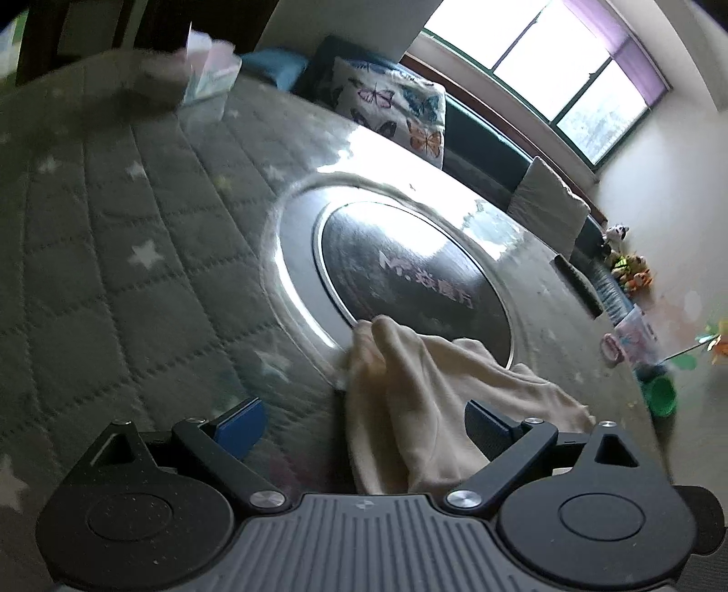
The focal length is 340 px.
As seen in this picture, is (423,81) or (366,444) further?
(423,81)

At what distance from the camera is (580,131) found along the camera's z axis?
2.182 metres

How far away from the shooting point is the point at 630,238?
77.17 inches

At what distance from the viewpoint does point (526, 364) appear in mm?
325

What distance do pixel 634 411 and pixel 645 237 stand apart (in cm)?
223.3

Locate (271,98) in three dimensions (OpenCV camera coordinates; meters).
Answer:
(-0.141, -0.332, 0.412)

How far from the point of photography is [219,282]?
0.194 meters

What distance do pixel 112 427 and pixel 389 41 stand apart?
201.0cm

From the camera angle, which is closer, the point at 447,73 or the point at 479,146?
the point at 479,146

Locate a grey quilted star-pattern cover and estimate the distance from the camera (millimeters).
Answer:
(114, 228), 170 millimeters

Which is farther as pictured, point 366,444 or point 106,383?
point 366,444

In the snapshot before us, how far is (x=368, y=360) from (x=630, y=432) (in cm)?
49.4

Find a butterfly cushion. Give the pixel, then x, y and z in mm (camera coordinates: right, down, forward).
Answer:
(391, 105), at (113, -959, 1288)

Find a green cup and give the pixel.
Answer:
(660, 396)

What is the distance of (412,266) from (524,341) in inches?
6.19

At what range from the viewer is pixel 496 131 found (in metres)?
1.649

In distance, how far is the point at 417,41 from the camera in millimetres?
1727

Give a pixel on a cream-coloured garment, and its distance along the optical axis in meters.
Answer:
(423, 401), 0.177 meters

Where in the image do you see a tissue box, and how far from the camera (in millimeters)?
(209,78), 289 millimeters

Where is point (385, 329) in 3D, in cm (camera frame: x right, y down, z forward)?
(1.1, 0.5, 20.4)

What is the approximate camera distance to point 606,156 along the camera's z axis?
2.281m

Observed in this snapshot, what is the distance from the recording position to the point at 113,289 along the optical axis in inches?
5.93
